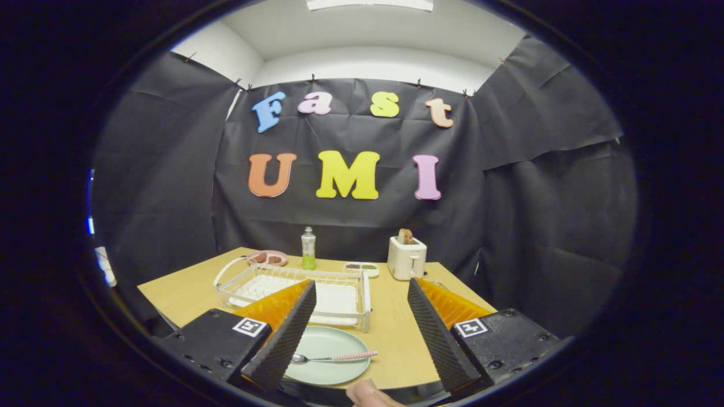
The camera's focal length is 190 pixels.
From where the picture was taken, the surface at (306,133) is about 101 centimeters away.
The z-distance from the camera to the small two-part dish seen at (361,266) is 78 centimeters.
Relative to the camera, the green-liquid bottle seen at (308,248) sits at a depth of 74 centimeters.
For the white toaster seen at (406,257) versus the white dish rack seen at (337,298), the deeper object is the white toaster.
